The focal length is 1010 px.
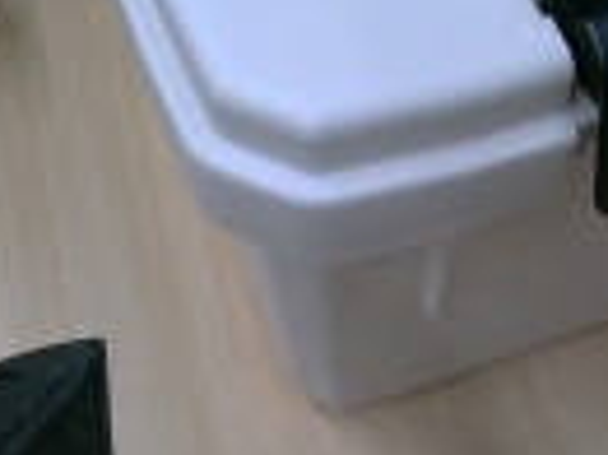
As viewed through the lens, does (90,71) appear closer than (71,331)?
No

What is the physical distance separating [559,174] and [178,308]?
15.5 centimetres

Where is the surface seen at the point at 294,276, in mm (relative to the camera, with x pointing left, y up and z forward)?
(1, -10, 199)

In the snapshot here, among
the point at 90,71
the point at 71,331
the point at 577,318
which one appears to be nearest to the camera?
the point at 577,318

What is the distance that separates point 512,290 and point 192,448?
3.89 inches

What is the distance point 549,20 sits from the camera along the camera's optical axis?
0.485 ft

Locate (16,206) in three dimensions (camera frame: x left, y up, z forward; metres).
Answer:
(0.084, 0.005, 0.308)

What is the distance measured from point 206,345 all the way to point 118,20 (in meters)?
0.117

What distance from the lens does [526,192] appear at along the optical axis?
0.523 feet

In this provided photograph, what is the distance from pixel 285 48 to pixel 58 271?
0.556ft

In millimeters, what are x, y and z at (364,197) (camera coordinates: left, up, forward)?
(-9, 4, 149)

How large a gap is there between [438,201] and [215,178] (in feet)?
0.110

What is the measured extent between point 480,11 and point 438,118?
0.058ft

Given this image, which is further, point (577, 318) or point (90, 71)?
point (90, 71)

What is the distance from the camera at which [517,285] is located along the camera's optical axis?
0.228m

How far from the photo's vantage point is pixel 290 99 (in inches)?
5.65

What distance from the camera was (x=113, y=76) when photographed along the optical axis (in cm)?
32.8

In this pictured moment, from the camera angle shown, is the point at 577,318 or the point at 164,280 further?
the point at 164,280

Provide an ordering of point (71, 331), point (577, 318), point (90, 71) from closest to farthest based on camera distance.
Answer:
1. point (577, 318)
2. point (71, 331)
3. point (90, 71)

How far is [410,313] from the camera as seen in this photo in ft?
0.734

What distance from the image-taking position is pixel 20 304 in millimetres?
293

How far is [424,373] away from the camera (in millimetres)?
264

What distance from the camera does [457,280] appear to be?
21.4cm
